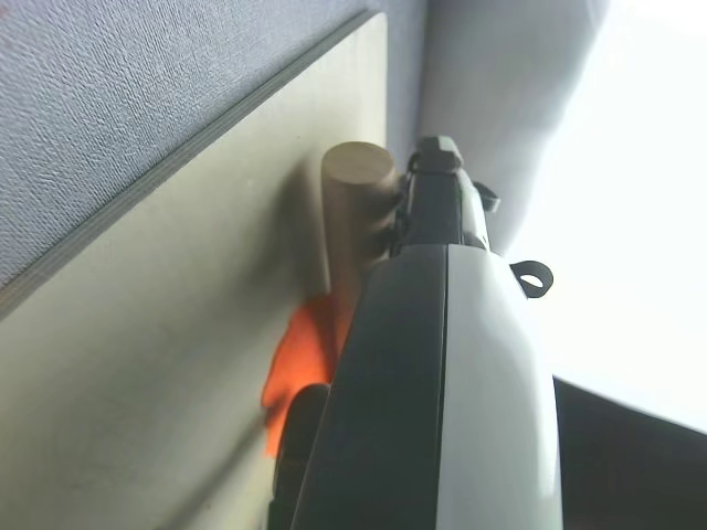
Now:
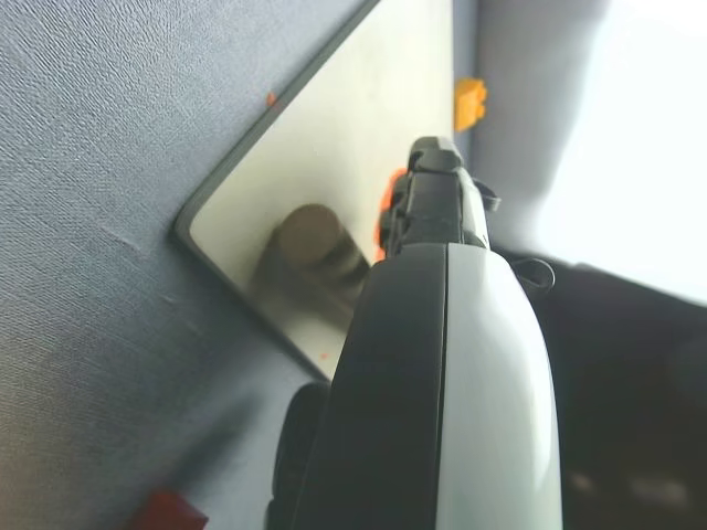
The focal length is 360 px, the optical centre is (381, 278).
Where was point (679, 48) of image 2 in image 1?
[626, 170]
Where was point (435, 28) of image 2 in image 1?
[364, 126]
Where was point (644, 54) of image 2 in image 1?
[590, 172]
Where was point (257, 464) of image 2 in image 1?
out of view
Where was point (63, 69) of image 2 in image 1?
out of view
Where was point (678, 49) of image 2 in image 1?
[625, 171]
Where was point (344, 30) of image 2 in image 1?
[196, 141]
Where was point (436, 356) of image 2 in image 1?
on the gripper
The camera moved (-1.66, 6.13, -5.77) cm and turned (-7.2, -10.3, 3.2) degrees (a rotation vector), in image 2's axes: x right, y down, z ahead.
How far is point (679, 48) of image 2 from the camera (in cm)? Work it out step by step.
Same point in image 1: (626, 170)
Lens distortion: too large to triangulate
Depth by eye: about 27.3 cm
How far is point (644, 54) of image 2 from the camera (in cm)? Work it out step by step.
Same point in image 1: (590, 172)
Lens distortion: too large to triangulate
Depth by eye: about 28.4 cm
